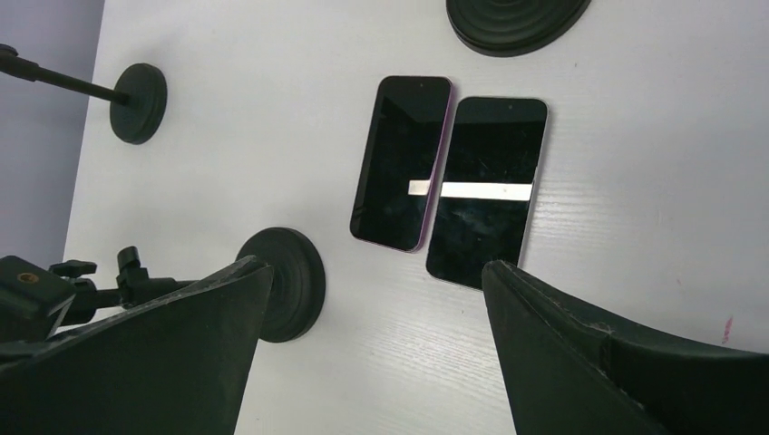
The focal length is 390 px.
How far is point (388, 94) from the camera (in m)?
0.343
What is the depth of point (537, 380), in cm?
9.8
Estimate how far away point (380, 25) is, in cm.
36.3
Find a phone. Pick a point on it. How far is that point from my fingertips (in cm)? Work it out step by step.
Where the fingertips would meet: pixel (374, 263), depth ≈ 14.9 cm
Phone: pixel (388, 221), depth ≈ 33.3 cm
Forward = object depth − fingertip depth = 33.3 − 14.9 = 18.4 cm
Right of the fingertips ≈ 0.9 cm
Down from the fingertips ≈ -1.3 cm
Straight-line distance = √(forward² + right² + down²) = √(18.4² + 0.9² + (-1.3)²) = 18.5 cm
